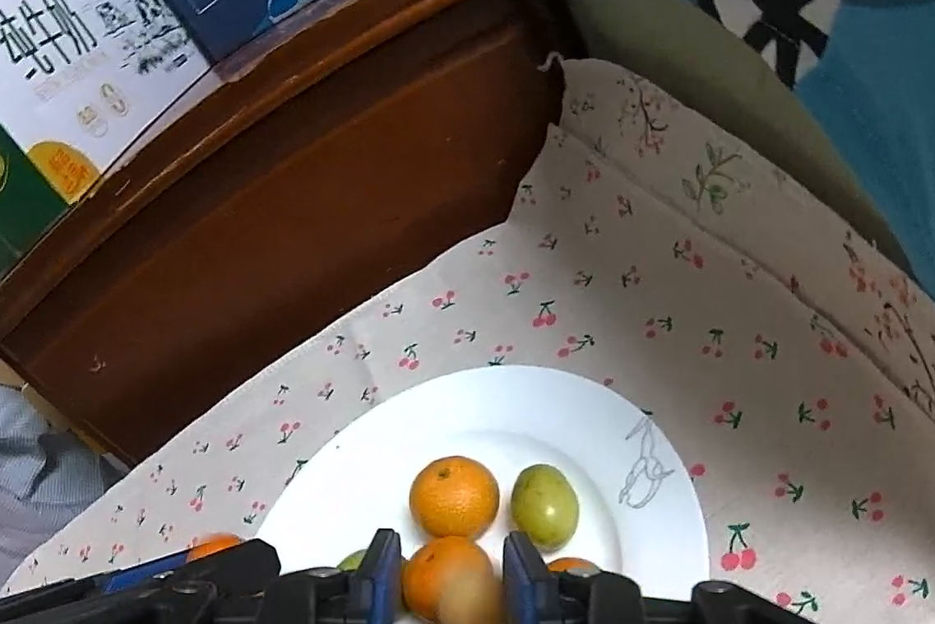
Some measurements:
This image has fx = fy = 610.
<question>Set the gripper width for the orange at [451, 495]: how wide is it?
[a] 1.3 inches
[b] 0.8 inches
[c] 0.5 inches
[d] 2.2 inches</question>
<answer>[a] 1.3 inches</answer>
<question>For my depth test, please say which of the orange at [451, 495] and the white plate at [502, 416] is the farther object.
[a] the white plate
[b] the orange</question>
<answer>[a] the white plate</answer>
<question>The white plate at [502, 416] and the orange at [451, 495]: distance?
[a] 0.2 inches
[b] 1.0 inches
[c] 2.1 inches
[d] 0.4 inches</question>
<answer>[c] 2.1 inches</answer>
